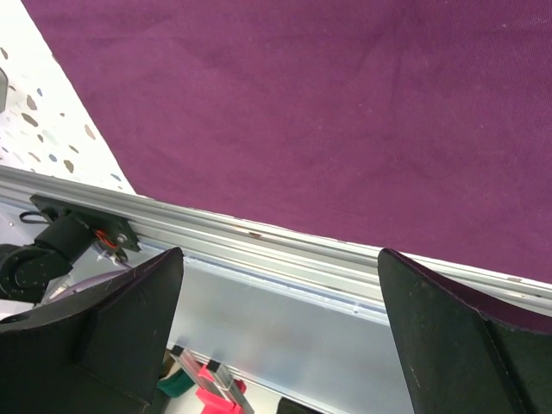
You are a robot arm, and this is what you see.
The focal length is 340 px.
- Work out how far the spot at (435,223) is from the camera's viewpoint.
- ~261 mm
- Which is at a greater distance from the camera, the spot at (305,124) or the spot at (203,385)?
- the spot at (203,385)
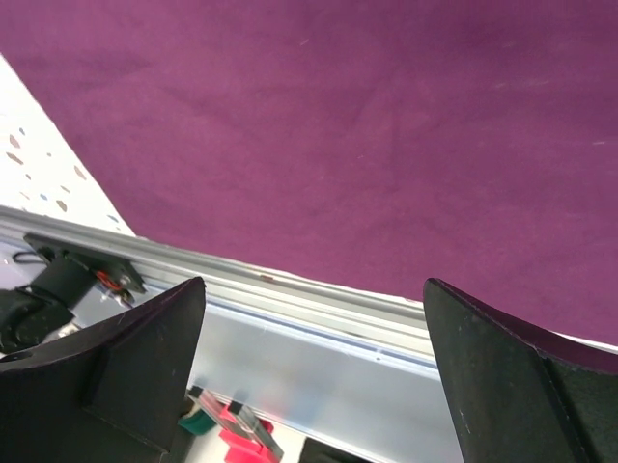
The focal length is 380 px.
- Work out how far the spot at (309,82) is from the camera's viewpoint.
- ~199 mm
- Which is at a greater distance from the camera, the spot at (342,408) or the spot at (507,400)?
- the spot at (342,408)
